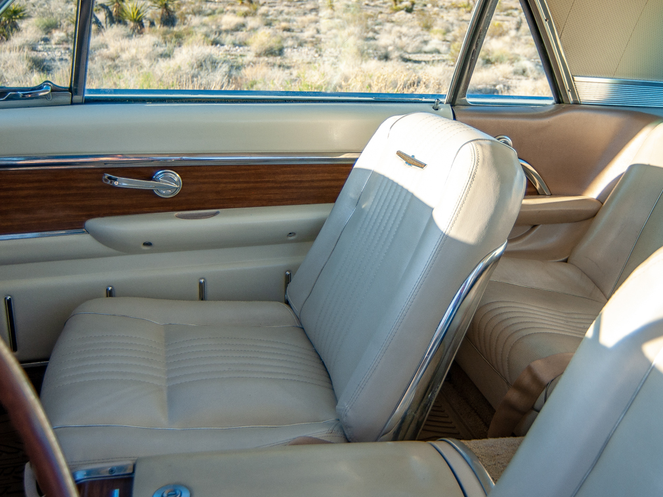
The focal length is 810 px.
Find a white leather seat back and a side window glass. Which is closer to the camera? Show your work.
White leather seat back: pixel (399, 256), depth ≈ 112.6 cm
Side window glass: pixel (276, 12), depth ≈ 169.9 cm
Depths: 112.6 < 169.9
Closer: white leather seat back
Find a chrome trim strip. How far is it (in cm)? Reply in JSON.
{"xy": [92, 163], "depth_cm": 147.5}
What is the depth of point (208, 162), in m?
1.563
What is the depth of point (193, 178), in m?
1.555
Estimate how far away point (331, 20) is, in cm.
174.9
